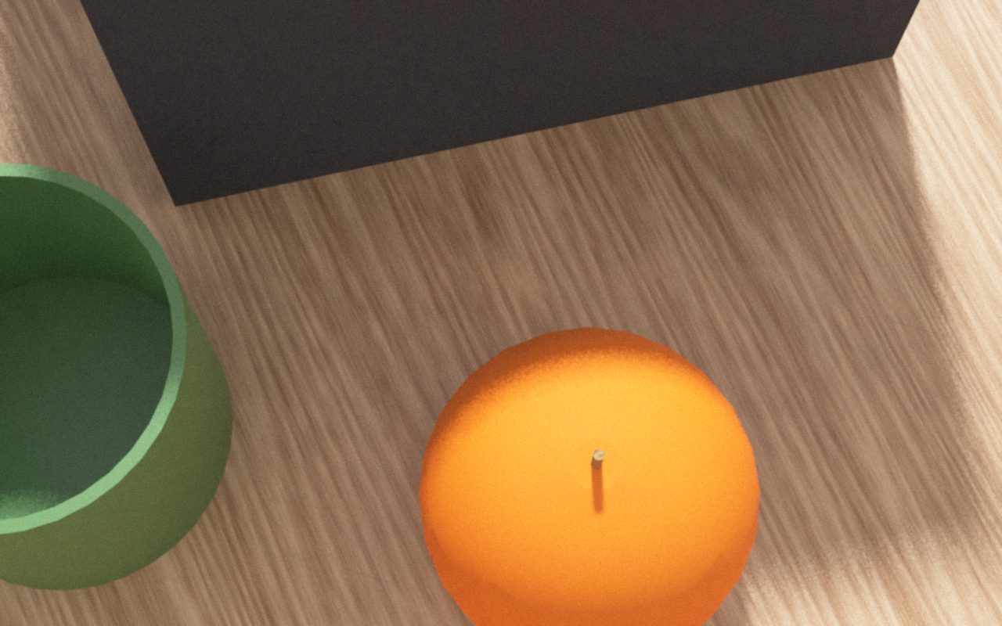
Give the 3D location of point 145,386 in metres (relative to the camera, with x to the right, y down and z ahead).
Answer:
(-0.092, 0.019, 0.513)

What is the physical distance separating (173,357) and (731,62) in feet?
0.576

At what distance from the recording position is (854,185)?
0.534m

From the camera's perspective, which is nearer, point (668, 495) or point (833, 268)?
point (668, 495)

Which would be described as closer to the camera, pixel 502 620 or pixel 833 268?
pixel 502 620

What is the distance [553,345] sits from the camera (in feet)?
1.500

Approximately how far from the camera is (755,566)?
0.505 metres

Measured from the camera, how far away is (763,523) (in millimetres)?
508

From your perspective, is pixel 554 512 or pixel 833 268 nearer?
pixel 554 512

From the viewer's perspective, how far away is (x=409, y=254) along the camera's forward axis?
1.731 feet

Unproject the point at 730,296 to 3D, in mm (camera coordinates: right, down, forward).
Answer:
(61, -4, 525)

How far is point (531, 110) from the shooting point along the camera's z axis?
522mm

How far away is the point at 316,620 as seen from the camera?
500 mm

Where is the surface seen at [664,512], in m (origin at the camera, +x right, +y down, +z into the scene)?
(0.036, 0.044, 0.436)

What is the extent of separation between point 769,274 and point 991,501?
0.270 ft

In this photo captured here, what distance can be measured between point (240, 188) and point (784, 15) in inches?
5.92

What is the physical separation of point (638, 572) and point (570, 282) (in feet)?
0.365

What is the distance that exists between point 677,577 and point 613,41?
0.136 meters

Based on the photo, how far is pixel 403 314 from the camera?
1.716ft

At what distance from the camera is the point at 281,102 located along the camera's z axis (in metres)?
0.480

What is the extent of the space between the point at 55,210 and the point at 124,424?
0.068m
